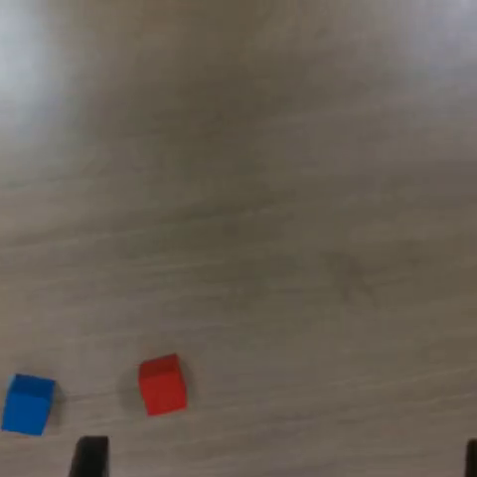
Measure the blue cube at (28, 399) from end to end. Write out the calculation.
Physical size ≈ 3.5 cm
Edges: (23, 434), (33, 377)
Size in pixels = √((33 − 23)² + (434 − 377)²) = 58 px
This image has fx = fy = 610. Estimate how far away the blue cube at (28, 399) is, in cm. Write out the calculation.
Distance from the camera = focal length × physical size ÷ size in pixels = 610 × 3.5 ÷ 58 = 36.8 cm
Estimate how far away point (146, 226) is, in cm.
37.7
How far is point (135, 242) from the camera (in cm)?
37.9
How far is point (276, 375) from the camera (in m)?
0.397
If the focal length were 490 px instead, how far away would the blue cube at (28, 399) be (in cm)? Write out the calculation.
Distance from the camera = focal length × physical size ÷ size in pixels = 490 × 3.5 ÷ 58 = 29.6 cm
